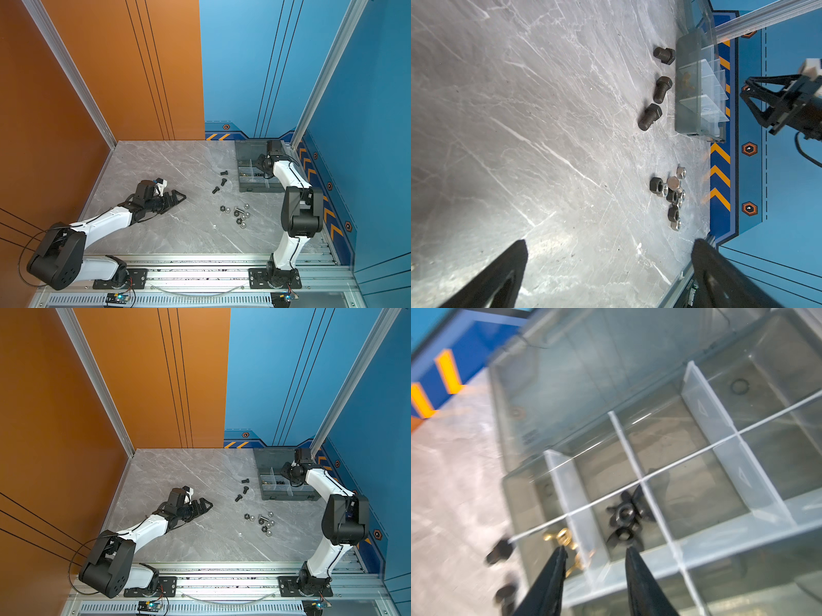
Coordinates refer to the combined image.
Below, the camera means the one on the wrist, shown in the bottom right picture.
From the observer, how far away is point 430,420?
0.974 feet

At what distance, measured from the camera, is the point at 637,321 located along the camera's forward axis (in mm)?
217

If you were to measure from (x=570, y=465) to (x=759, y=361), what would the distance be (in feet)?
0.708

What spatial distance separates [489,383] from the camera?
0.269m

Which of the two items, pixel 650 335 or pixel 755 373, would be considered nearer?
pixel 755 373

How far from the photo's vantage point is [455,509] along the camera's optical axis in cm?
26.2

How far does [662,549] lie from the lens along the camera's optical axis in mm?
179

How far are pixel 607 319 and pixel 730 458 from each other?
8.53 inches

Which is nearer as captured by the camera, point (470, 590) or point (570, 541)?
point (570, 541)

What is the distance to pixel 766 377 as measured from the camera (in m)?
0.182

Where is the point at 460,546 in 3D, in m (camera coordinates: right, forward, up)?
(-0.253, 0.253, -0.129)

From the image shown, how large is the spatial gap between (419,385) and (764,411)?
475 mm

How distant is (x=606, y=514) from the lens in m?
0.205

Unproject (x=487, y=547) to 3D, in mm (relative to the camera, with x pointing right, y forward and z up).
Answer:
(-195, 241, -122)

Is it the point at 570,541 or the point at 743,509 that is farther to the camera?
the point at 570,541

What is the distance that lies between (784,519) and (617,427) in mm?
127

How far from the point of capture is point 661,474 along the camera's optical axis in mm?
196

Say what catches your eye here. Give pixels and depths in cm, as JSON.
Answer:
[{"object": "divider", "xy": [583, 529], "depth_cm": 16.7}]
